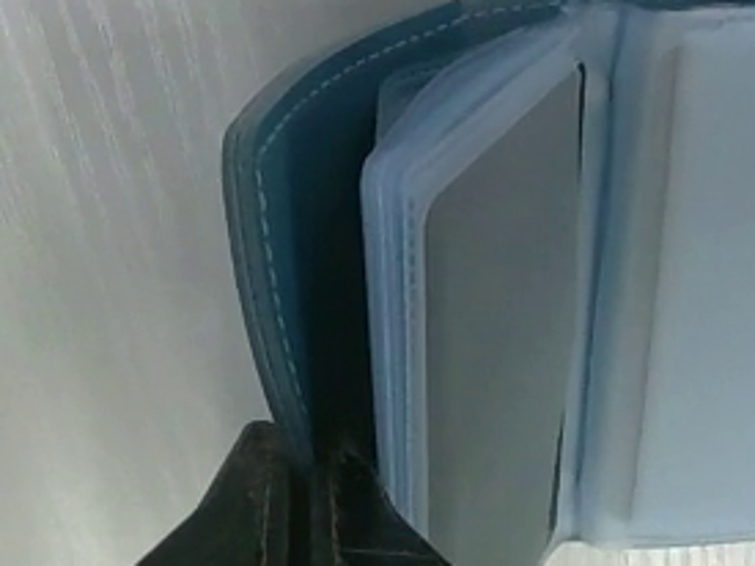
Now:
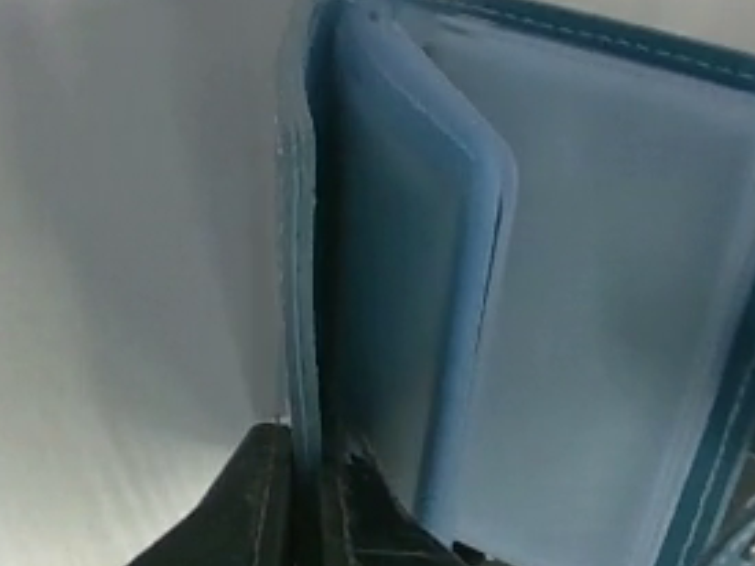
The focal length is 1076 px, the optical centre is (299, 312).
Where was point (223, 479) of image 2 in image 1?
on the gripper
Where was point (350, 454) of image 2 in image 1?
on the gripper
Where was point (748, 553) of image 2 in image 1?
moved
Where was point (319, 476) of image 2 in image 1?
on the gripper
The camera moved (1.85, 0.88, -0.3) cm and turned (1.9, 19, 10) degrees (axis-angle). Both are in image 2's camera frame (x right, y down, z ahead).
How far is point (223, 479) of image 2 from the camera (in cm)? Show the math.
In image 1: it moves with the camera, so can't triangulate
Estimated depth ~ 12.0 cm
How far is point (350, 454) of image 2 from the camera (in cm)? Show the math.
In image 1: it moves with the camera, so can't triangulate
Estimated depth ~ 12.8 cm
